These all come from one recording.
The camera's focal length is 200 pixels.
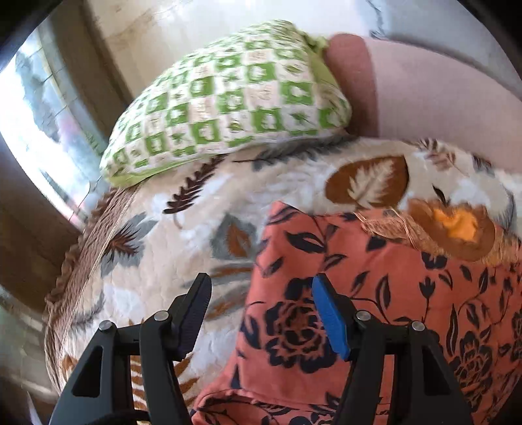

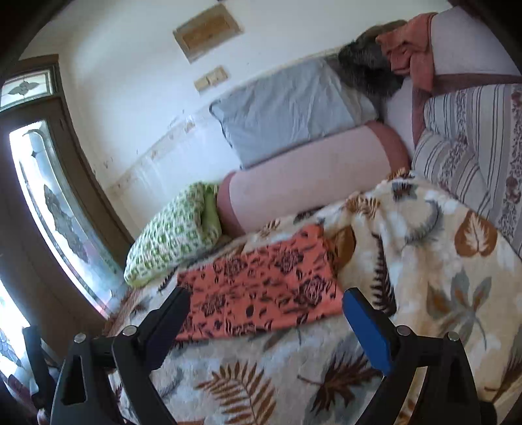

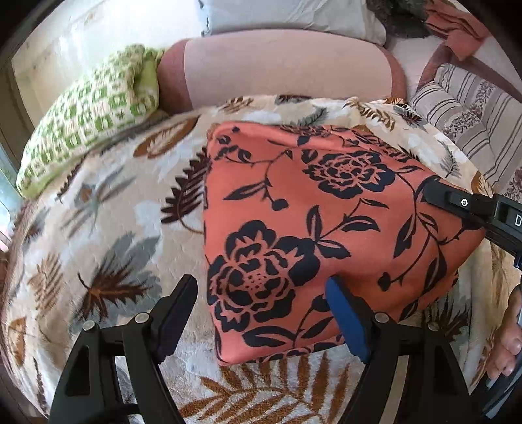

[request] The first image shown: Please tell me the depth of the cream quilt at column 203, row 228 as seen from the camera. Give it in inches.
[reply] about 10.1 in
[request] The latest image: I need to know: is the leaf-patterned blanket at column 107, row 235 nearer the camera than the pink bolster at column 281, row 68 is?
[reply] yes
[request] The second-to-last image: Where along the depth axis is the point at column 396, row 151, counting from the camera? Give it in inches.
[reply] about 23.0 in
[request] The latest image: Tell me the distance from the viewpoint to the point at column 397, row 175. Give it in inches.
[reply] about 5.1 in
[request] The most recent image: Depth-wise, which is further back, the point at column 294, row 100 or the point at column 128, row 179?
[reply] the point at column 294, row 100
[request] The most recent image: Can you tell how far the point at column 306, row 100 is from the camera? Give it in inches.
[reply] about 16.1 in
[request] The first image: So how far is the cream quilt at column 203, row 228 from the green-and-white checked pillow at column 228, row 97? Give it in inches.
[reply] about 7.4 in
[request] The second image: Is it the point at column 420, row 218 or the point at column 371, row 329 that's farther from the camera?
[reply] the point at column 420, row 218
